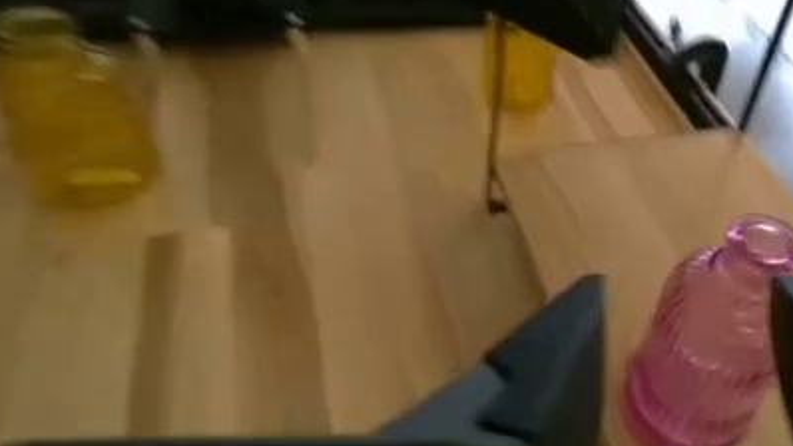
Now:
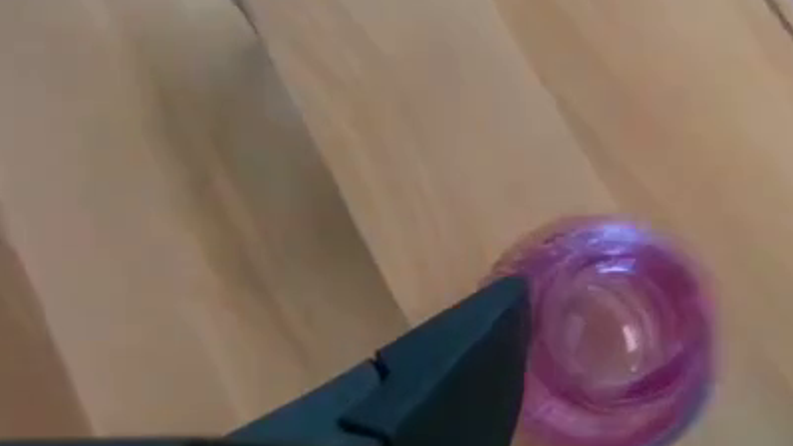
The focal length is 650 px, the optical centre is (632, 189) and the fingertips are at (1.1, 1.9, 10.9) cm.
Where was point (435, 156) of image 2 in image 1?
[598, 264]
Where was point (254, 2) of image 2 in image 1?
[504, 178]
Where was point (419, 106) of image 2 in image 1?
[591, 237]
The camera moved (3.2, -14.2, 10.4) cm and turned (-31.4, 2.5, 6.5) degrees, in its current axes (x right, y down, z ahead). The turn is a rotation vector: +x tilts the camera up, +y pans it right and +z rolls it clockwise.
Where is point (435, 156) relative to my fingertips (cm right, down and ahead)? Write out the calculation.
In image 1: (598, 264)
Lens distortion: small
Corrected for the turn = (598, 264) rotated by (31.4, -2.5, -6.5) degrees = (552, -105)
Parallax in y = -105 - 156 = -261 px
Pixels from centre = -105 - 189 = -294 px
Depth = (focal length * move down - pixels from centre * move ahead) / parallax = (650 * (-14.2) - (-294) * 10.4) / (-261) = (-9230 - (-3057.6)) / (-261) = -6172.4 / (-261) = 23.6 cm
Right of the camera = (x - centre x) * depth / focal length = (435 - 632) * 23.6 / 650 = -7.2 cm
Down from the camera = (y - centre y) * depth / focal length = (156 - 189) * 23.6 / 650 = -1.2 cm
From the fingertips = (right, down, depth) - fingertips = (-7.2, -1.2, 23.6) - (1.1, 1.9, 10.9) = (-8.3, -3.1, 12.7) cm
Is that point where the fingertips would close? no
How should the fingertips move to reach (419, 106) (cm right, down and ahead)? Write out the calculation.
In image 1: (591, 237)
Lens distortion: small
Corrected for the turn = (591, 237) rotated by (31.4, -2.5, -6.5) degrees = (539, -137)
Parallax in y = -137 - 106 = -243 px
Pixels from centre = -137 - 189 = -326 px
Depth = (focal length * move down - pixels from centre * move ahead) / parallax = (650 * (-14.2) - (-326) * 10.4) / (-243) = (-9230 - (-3390.4)) / (-243) = -5839.6 / (-243) = 24.0 cm
Right of the camera = (x - centre x) * depth / focal length = (419 - 632) * 24.0 / 650 = -7.9 cm
Down from the camera = (y - centre y) * depth / focal length = (106 - 189) * 24.0 / 650 = -3.1 cm
From the fingertips = (right, down, depth) - fingertips = (-7.9, -3.1, 24.0) - (1.1, 1.9, 10.9) = (-9.0, -5.0, 13.1) cm
Is that point where the fingertips would close? no
